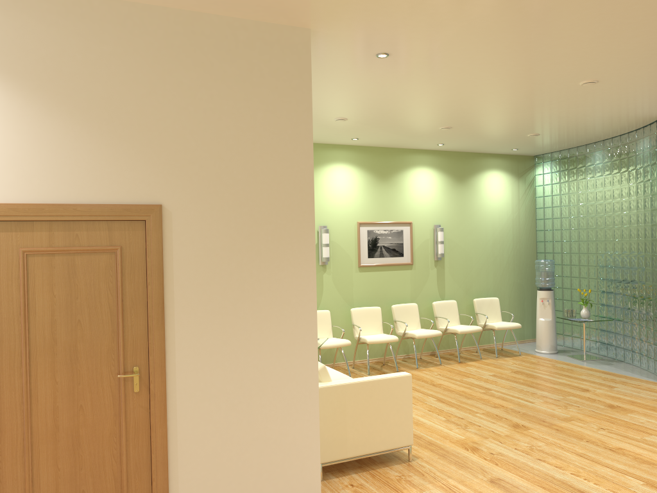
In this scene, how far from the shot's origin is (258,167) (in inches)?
149

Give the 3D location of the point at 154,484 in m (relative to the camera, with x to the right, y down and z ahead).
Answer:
(-1.06, 1.45, 3.48)

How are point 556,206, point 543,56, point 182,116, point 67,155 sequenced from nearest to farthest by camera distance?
1. point 67,155
2. point 182,116
3. point 543,56
4. point 556,206

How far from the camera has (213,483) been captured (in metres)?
3.65

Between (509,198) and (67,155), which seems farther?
(509,198)

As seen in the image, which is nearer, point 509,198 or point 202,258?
point 202,258

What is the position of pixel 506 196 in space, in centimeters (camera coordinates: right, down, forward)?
(313, -89, 1000)

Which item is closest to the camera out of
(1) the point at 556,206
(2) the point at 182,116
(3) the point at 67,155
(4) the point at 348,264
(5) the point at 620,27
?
(3) the point at 67,155

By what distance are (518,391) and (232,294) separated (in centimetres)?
459

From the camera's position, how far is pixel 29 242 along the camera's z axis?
10.6 ft

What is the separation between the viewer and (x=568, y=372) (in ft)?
25.8

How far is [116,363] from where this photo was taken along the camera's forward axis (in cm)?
342

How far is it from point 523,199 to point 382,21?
707cm

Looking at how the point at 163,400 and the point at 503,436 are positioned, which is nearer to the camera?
the point at 163,400

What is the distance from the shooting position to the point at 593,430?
548 cm

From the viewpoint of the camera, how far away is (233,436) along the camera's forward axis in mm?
3706

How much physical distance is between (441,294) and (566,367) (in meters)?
2.20

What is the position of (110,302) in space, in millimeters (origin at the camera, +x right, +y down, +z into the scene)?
(-1302, 332, 3402)

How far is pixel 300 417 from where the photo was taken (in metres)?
3.91

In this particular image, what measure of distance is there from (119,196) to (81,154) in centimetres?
32

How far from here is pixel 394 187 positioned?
9032 millimetres

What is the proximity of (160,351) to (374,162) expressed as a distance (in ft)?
19.6

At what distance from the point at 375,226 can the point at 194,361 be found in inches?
221
